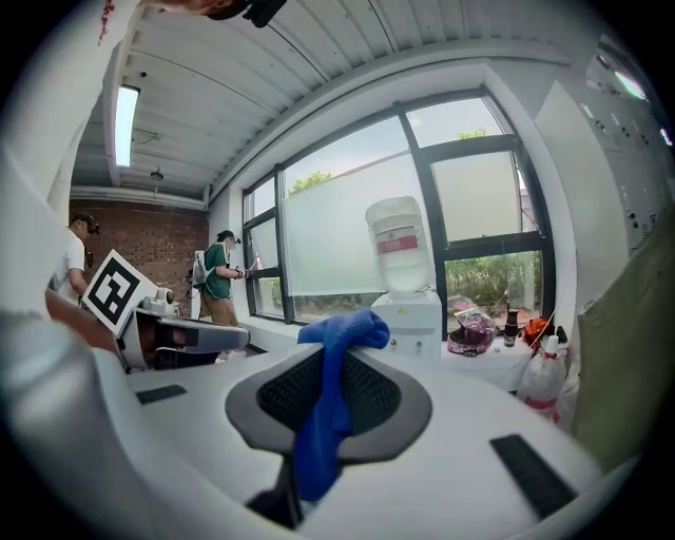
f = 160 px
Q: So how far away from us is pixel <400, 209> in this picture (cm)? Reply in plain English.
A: The distance between the lens and pixel <400, 209> is 65 centimetres.
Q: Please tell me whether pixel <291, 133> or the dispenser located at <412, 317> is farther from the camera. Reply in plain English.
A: In this photo, of pixel <291, 133> and the dispenser located at <412, 317>, the more distant one is pixel <291, 133>.
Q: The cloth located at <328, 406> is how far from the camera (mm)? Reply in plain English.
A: The distance between the lens and the cloth located at <328, 406> is 92 millimetres.
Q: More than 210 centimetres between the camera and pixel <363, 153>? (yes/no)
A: No
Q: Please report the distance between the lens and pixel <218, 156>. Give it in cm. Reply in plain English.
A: Pixel <218, 156> has a depth from the camera of 181 centimetres.
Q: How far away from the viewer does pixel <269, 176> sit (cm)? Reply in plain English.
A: The estimated depth of pixel <269, 176> from the camera is 216 centimetres.
